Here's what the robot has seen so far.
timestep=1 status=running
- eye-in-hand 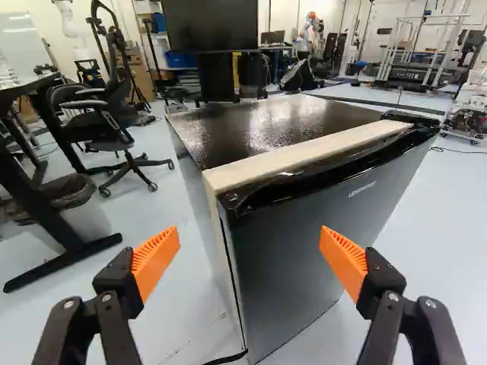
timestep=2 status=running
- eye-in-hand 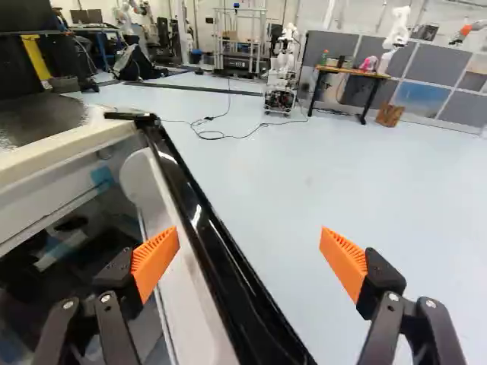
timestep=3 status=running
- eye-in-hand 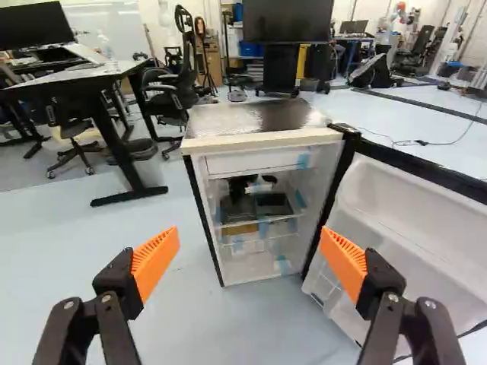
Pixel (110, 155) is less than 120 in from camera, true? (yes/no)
Yes

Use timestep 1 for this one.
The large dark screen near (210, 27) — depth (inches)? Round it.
110

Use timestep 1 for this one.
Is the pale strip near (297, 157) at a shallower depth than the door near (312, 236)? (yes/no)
Yes

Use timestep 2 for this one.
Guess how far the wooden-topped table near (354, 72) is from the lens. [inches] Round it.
107

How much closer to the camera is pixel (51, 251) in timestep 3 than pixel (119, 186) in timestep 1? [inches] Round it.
20

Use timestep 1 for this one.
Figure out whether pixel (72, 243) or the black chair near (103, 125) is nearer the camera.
pixel (72, 243)

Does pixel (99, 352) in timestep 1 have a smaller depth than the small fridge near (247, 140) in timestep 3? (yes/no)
No

